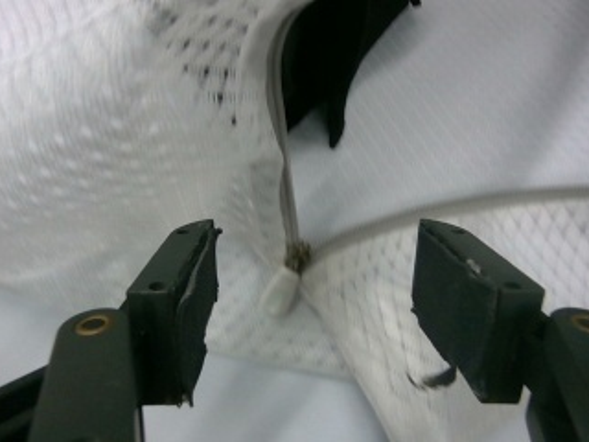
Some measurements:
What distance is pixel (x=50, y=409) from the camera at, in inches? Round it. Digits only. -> 2
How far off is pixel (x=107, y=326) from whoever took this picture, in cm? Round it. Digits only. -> 6
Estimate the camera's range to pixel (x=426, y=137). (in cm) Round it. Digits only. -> 18
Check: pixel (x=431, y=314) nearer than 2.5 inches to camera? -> No.
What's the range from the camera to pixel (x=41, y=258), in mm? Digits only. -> 155
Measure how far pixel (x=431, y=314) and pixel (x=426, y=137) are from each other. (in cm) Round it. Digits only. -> 11
